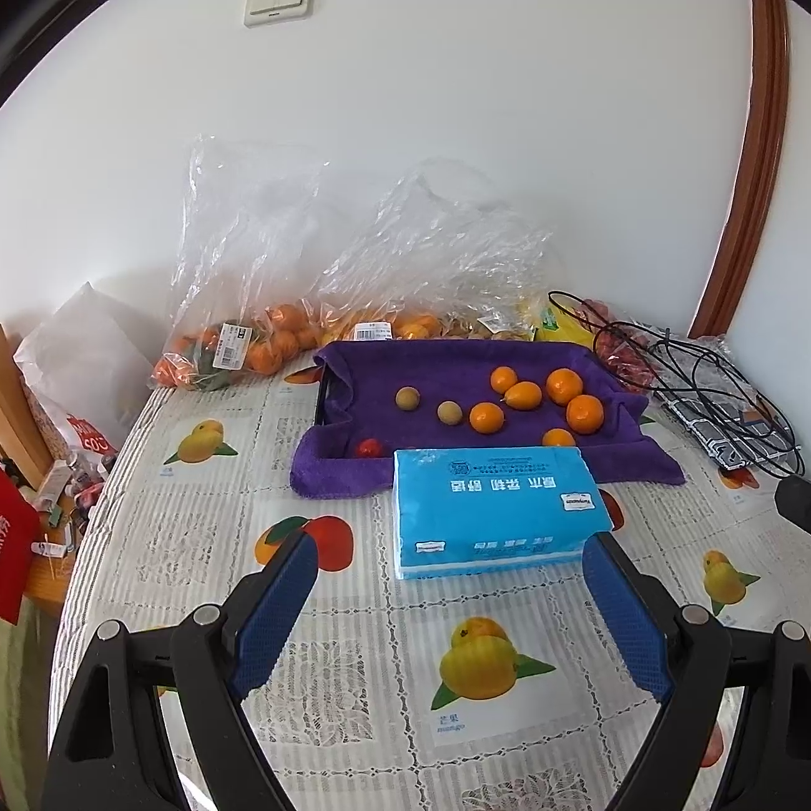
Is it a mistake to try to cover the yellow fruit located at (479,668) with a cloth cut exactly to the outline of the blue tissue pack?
no

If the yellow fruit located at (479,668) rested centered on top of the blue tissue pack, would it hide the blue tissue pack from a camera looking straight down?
no

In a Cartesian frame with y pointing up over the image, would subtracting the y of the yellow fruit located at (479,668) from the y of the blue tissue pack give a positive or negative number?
positive

